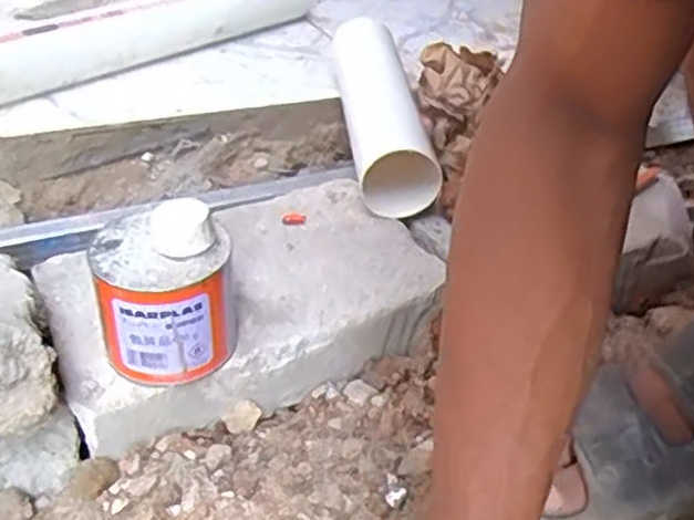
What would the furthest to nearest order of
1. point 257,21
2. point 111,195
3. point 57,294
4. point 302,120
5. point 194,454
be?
1. point 257,21
2. point 302,120
3. point 111,195
4. point 57,294
5. point 194,454

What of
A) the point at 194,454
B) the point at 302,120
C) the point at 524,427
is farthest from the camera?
the point at 302,120

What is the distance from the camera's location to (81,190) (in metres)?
0.820

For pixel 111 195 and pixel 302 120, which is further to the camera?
pixel 302 120

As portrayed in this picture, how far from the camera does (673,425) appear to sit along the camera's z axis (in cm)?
45.7

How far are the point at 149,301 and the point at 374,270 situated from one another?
220 millimetres

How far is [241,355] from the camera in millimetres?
595

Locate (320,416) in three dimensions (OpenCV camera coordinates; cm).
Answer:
(-2.1, 12.2, 61.5)

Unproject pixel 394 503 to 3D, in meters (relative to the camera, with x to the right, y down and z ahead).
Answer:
(0.031, 0.159, 0.515)

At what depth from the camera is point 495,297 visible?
0.351 meters

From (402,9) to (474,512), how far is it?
1066 millimetres

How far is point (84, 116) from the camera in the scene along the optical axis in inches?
35.04

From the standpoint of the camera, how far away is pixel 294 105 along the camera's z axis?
895 mm

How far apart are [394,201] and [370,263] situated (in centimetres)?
7.4

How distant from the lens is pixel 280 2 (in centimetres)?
112.3

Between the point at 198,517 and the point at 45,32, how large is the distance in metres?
0.583

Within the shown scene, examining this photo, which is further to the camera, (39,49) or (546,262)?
(39,49)

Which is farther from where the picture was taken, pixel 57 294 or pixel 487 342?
pixel 57 294

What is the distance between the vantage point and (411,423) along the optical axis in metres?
0.590

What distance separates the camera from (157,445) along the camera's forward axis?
1.872ft

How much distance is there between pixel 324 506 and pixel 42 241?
38.4 cm

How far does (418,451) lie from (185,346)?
17.9cm

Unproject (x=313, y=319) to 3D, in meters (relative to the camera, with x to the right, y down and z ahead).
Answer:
(-0.026, 0.047, 0.630)
